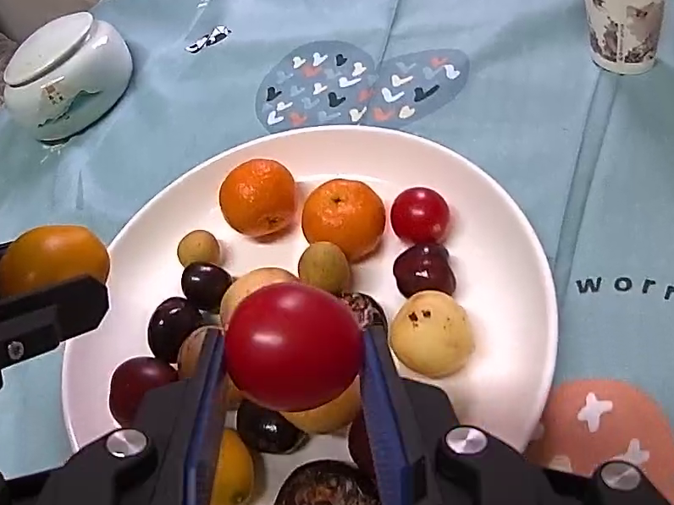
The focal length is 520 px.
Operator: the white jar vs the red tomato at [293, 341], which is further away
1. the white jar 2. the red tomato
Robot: 1. the white jar
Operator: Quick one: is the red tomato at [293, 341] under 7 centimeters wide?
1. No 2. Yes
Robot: 2. Yes
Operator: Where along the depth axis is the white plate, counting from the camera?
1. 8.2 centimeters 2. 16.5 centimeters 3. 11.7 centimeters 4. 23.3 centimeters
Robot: 4. 23.3 centimeters
